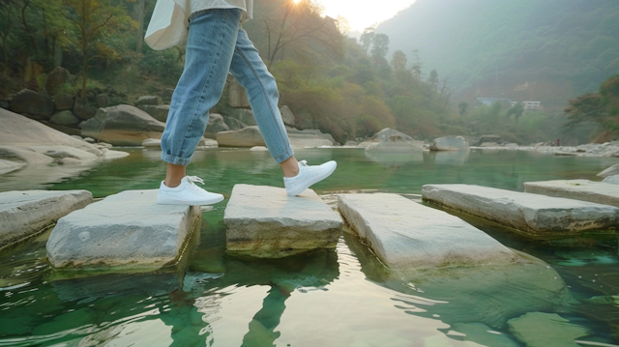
max dimension of the white sneaker at pixel [187, 193]	0.27 meters
width of the white sneaker at pixel [187, 193]	0.12 meters
the blue jeans at pixel [210, 80] width, estimated	0.40 meters
the grey rock at pixel [419, 234] z-depth	1.48 meters
